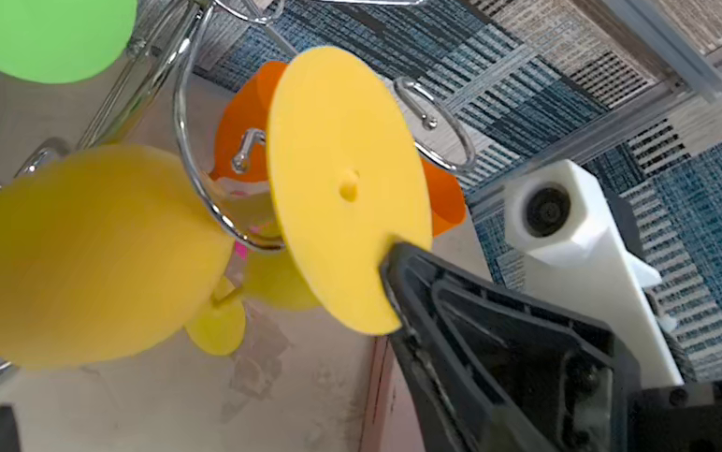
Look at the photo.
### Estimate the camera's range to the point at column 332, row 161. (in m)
roughly 0.170 meters

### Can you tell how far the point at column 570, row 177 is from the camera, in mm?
roughly 256 millimeters

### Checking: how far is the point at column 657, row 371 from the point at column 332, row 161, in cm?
roughly 13.5 centimeters

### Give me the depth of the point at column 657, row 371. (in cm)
roughly 23.8 centimeters

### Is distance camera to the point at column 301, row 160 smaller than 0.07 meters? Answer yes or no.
no

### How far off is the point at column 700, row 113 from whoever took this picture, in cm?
roughly 93.6 centimeters

